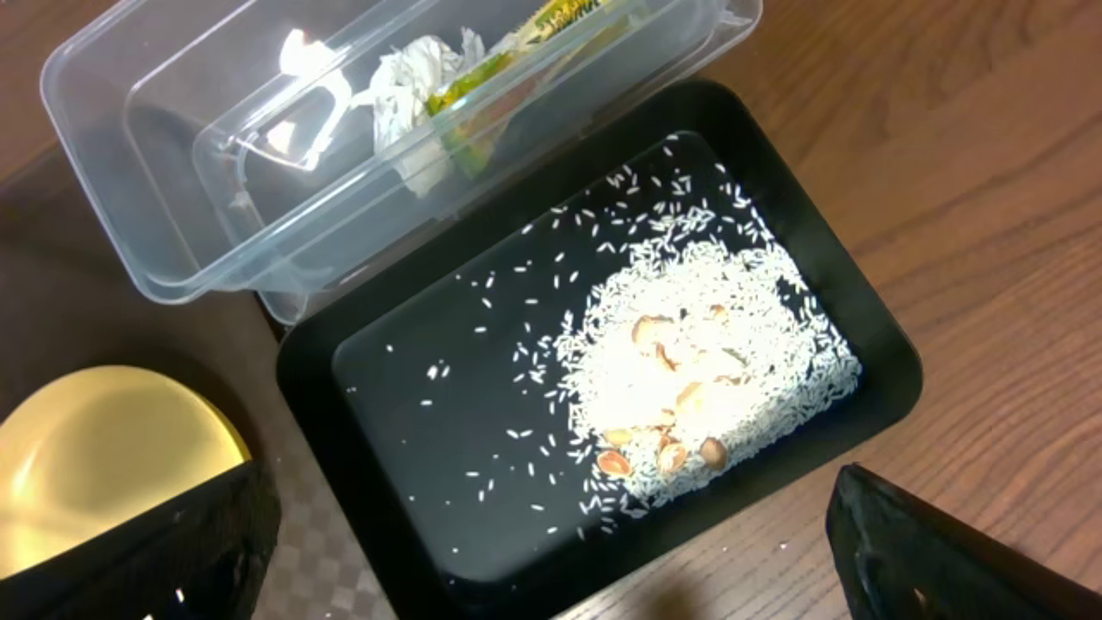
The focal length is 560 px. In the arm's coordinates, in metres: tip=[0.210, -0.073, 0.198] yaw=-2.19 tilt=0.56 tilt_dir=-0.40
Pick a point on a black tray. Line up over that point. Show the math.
Black tray: at (431, 500)
Spot straight below the gripper: (599, 417)
Gap right in the image ≈ -0.092 m
Gap up in the image ≈ -0.047 m
Image right, in the arm's axes = (cos(yaw), sin(yaw)) = (cos(-2.19), sin(-2.19)) = (-0.580, -0.814)
Image up, in the arm's axes = (-sin(yaw), cos(yaw)) = (0.814, -0.580)
Move = gap right × image right + gap up × image up = -0.092 × (-0.580, -0.814) + (-0.047) × (0.814, -0.580) = (0.015, 0.102) m
Target = tip + move = (0.210, -0.073) + (0.015, 0.102) = (0.225, 0.029) m
Distance to move = √(0.015² + 0.102²) = 0.103 m
Already lined up (within 0.02 m)? 0.103 ≥ 0.02, so no
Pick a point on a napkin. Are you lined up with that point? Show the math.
Napkin: at (405, 112)
Spot straight below the gripper: (599, 417)
Gap right in the image ≈ -0.098 m
Gap up in the image ≈ 0.158 m
Image right, in the arm's axes = (cos(yaw), sin(yaw)) = (cos(-2.19), sin(-2.19)) = (-0.580, -0.814)
Image up, in the arm's axes = (-sin(yaw), cos(yaw)) = (0.814, -0.580)
Move = gap right × image right + gap up × image up = -0.098 × (-0.580, -0.814) + 0.158 × (0.814, -0.580) = (0.185, -0.012) m
Target = tip + move = (0.210, -0.073) + (0.185, -0.012) = (0.395, -0.085) m
Distance to move = √(0.185² + (-0.012)²) = 0.185 m
Lined up (within 0.02 m)? 0.185 ≥ 0.02, so no
